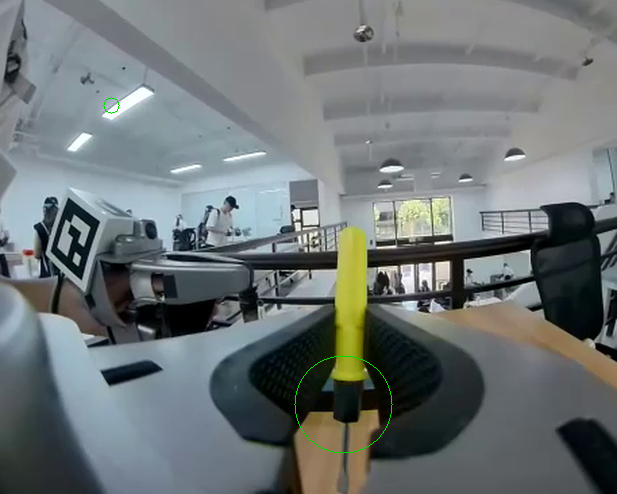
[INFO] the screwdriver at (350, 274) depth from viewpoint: 11cm.
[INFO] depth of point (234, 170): 569cm.
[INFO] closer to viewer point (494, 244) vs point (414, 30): Point (494, 244).
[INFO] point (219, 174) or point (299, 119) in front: Point (299, 119).
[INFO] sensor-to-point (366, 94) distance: 327cm.
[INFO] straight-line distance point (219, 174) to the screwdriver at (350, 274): 665cm.
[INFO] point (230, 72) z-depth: 133cm.
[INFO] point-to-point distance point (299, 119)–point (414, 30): 228cm.
